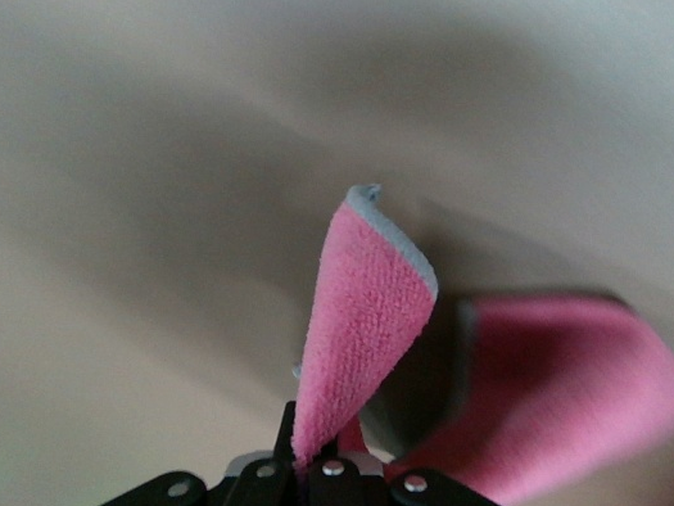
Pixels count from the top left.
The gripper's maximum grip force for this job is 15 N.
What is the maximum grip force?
15 N
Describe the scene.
A black gripper at the bottom of the view is pinching a pink cloth with grey edging. One part of the cloth sticks up from the jaws, and another part spreads out to the right. The background is a plain, pale surface with soft shadows.
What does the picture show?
It shows a gripper holding a pink cloth with grey edging against a plain, pale surface.
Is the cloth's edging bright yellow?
No, the edging is grey.
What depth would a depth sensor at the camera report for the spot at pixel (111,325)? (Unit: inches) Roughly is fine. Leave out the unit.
11
